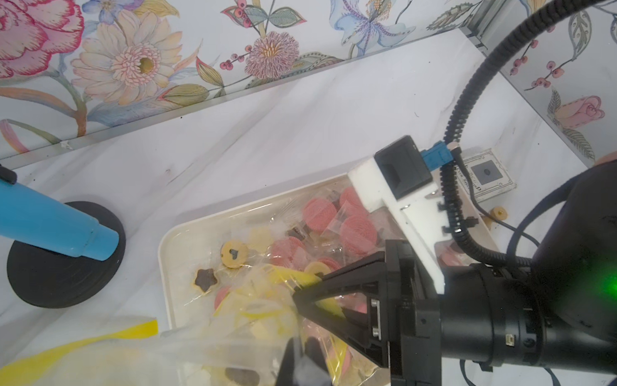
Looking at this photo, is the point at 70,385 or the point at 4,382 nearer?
the point at 4,382

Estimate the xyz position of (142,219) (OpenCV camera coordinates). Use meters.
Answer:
(-0.203, 0.030, 0.339)

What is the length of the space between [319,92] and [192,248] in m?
0.295

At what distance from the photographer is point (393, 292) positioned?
0.180 meters

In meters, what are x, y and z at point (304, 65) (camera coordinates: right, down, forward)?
(-0.007, -0.206, 0.487)

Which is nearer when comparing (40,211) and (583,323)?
(583,323)

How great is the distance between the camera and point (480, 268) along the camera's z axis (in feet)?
0.600

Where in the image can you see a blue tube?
[18, 217]

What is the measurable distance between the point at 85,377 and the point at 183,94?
0.346 m

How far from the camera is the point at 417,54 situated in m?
0.524

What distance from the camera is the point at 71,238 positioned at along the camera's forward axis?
203 mm

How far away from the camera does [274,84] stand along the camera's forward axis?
0.466 metres

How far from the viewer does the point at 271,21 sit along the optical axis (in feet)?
1.282

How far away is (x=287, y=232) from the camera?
34.4cm

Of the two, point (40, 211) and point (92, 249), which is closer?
point (40, 211)

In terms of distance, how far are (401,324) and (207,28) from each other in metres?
0.378

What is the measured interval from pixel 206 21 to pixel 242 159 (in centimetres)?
16.5

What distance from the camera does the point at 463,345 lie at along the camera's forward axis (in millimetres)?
167

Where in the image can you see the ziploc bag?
[212, 341]
